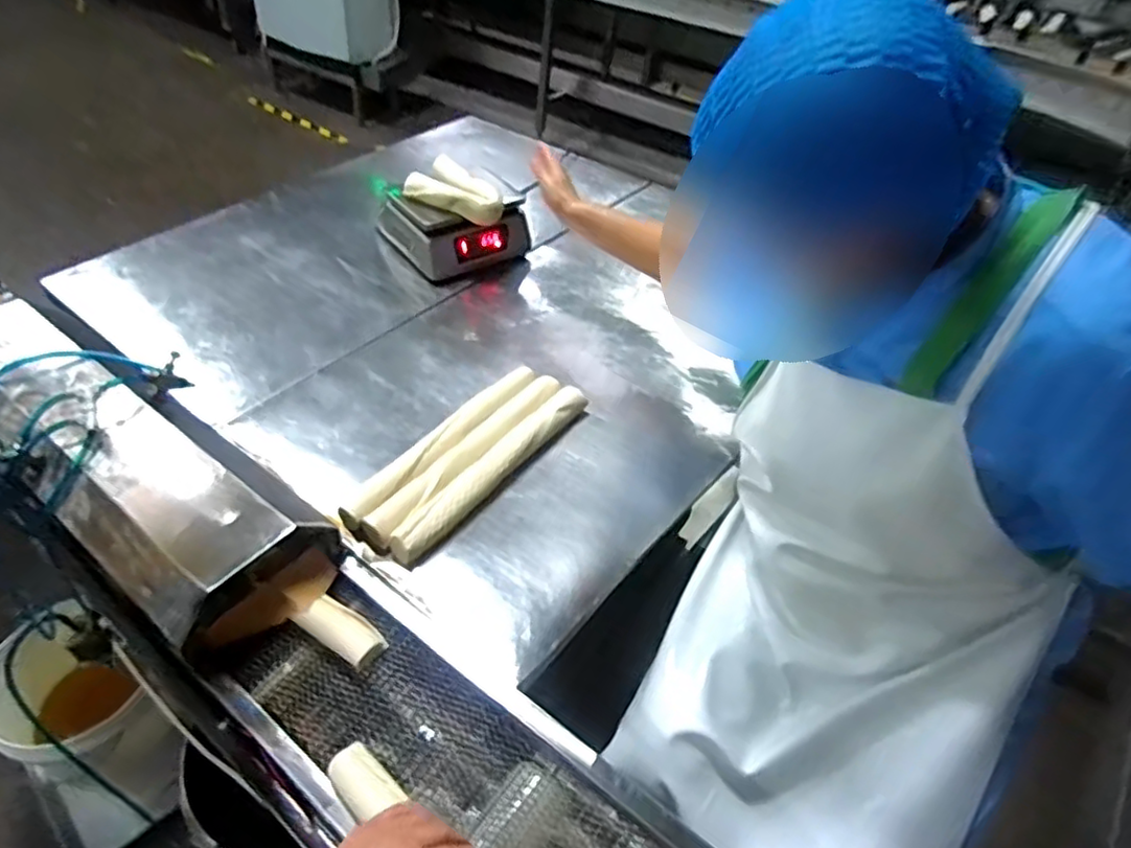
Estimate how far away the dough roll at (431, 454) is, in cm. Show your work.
Endpoints: (341, 523), (527, 367)
Real size ≈ 35.2 cm
Apparent size = √((527 − 341)² + (523 − 367)²) = 243 px
Focal length ≈ 670 px
Depth = focal length × real size ÷ apparent size = 670 × 35.2 ÷ 243 = 97.1 cm
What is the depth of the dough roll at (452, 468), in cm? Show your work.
Endpoints: (363, 541), (541, 376)
Real size ≈ 34.5 cm
Apparent size = √((541 − 363)² + (541 − 376)²) = 243 px
Depth = focal length × real size ÷ apparent size = 670 × 34.5 ÷ 243 = 95.1 cm
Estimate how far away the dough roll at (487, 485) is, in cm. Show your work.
Endpoints: (393, 559), (582, 392)
Real size ≈ 34.9 cm
Apparent size = √((582 − 393)² + (559 − 392)²) = 252 px
Depth = focal length × real size ÷ apparent size = 670 × 34.9 ÷ 252 = 92.8 cm
